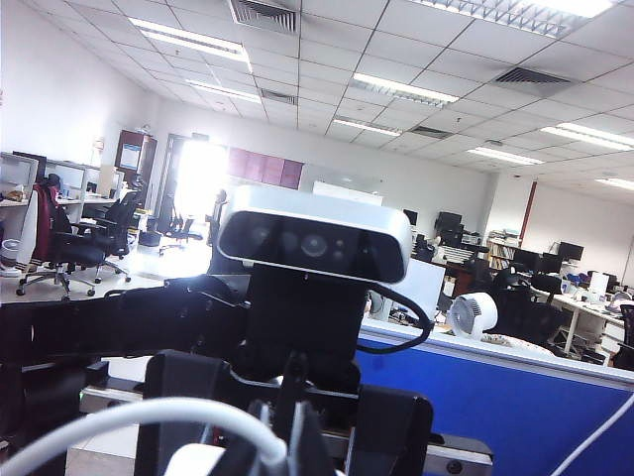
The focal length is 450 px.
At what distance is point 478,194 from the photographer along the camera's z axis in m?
7.090

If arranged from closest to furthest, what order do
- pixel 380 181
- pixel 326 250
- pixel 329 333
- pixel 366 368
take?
pixel 326 250 < pixel 329 333 < pixel 366 368 < pixel 380 181

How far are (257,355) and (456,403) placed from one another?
50.4cm

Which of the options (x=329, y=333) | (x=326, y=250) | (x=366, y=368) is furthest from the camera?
(x=366, y=368)

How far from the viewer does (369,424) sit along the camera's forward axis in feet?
0.567

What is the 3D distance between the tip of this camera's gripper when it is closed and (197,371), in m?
0.084

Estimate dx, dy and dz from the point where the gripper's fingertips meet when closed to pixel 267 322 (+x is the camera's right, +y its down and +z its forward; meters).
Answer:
(-0.015, 0.001, 0.102)

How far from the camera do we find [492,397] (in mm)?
620

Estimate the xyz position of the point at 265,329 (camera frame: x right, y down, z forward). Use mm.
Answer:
(-25, 41, 198)

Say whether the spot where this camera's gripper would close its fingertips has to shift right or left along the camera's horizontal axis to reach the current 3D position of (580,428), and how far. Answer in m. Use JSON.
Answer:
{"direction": "right", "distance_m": 0.366}

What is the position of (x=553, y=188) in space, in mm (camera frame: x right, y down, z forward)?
(3520, -726, 6914)

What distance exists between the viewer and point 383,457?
171 millimetres

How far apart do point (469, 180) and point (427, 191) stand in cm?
67.5

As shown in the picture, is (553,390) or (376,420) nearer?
(376,420)

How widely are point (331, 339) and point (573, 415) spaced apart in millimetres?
584

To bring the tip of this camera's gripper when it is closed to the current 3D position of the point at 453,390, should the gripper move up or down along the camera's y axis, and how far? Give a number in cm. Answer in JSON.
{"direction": "down", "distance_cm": 17.2}

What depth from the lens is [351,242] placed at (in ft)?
0.539

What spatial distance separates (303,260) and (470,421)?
560 mm

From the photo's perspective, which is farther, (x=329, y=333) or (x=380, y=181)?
(x=380, y=181)

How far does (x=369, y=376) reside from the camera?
614 mm

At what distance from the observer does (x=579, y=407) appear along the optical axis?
0.624 m

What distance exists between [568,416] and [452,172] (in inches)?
267.00

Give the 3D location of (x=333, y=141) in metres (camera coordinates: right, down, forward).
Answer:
(0.167, -1.493, 7.061)

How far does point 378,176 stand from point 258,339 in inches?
275.09

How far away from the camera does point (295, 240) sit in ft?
0.542

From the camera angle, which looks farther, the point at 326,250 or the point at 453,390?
the point at 453,390

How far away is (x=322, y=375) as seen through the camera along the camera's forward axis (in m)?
0.192
